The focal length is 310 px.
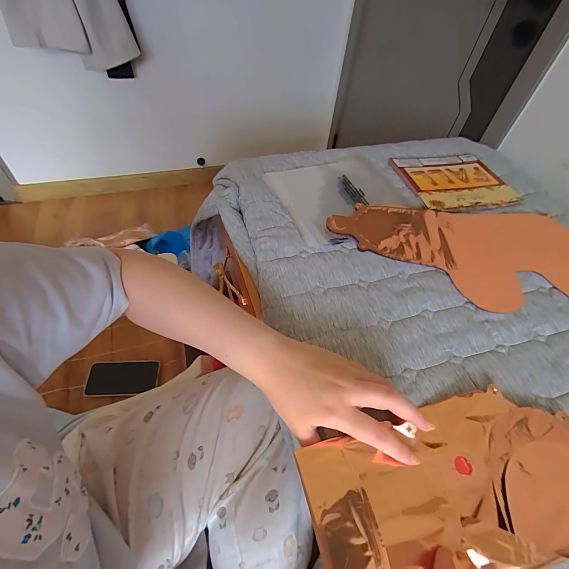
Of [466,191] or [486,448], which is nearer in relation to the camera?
[486,448]

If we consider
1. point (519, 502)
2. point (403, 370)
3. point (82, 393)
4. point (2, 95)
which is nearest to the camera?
point (519, 502)

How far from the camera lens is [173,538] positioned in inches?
15.97

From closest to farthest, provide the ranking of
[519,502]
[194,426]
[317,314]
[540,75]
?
[519,502] → [317,314] → [194,426] → [540,75]

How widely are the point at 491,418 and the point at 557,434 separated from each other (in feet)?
0.22

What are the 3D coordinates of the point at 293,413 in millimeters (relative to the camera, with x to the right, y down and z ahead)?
(8, 124, 295)

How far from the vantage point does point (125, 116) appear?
4.450 ft

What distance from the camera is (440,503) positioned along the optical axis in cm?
26.1

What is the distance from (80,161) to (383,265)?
1.65 metres

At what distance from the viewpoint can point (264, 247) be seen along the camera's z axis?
17.85 inches

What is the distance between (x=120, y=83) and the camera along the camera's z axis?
3.920ft

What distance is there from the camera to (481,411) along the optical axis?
315mm

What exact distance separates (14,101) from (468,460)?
1.73 metres

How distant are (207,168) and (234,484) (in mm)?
1526

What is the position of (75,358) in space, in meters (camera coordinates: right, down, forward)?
(-0.459, 0.163, 0.671)

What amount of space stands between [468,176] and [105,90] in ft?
4.50

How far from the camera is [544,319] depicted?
0.40 metres

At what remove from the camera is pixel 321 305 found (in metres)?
0.39

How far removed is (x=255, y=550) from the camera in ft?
1.31

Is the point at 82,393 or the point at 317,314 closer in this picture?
the point at 317,314

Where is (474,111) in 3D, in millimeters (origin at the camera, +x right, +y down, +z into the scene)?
(579, -527, 933)

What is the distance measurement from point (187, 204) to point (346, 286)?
4.832 ft

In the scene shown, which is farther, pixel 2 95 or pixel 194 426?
pixel 2 95
